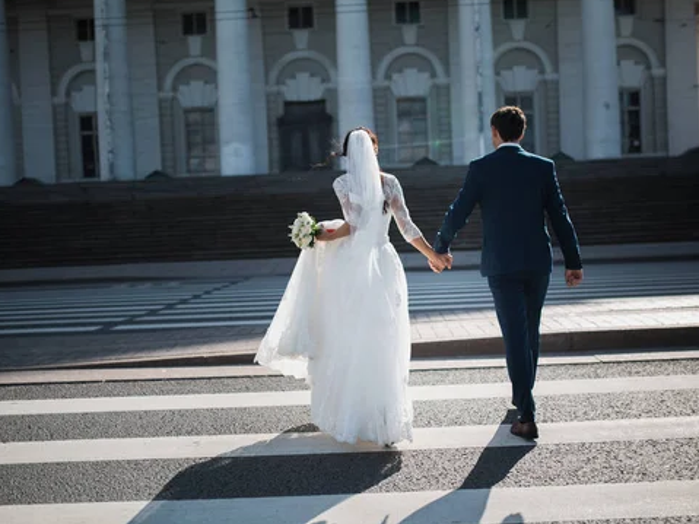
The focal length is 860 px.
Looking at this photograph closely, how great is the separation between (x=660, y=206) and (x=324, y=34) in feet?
63.3

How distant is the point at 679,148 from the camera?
129 feet

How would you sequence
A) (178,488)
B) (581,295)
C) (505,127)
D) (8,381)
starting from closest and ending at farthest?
(178,488), (505,127), (8,381), (581,295)

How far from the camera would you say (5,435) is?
6061mm

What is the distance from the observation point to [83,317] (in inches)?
526

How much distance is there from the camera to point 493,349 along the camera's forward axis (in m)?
8.72

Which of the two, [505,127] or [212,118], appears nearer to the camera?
[505,127]

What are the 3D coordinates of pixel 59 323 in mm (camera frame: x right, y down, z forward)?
(-4272, 903, 12703)

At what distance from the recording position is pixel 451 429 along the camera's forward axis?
230 inches

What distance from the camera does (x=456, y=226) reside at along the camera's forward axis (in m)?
5.84

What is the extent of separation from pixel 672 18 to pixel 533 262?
123 ft

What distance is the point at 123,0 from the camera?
35.1 m

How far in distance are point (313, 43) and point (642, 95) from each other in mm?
15390

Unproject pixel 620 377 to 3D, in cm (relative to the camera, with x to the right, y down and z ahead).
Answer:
(229, 97, 718)

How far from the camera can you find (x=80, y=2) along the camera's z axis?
39.7 m

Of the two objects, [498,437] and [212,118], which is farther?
[212,118]

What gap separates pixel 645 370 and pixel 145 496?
461cm

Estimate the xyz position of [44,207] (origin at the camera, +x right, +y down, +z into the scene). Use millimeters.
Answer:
(-10240, -1812, 29037)

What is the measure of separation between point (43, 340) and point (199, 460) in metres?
6.06

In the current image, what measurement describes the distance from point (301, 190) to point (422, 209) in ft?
14.8

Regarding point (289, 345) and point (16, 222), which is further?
point (16, 222)

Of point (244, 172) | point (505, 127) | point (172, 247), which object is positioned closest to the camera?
point (505, 127)

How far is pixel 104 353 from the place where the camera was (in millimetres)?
9201
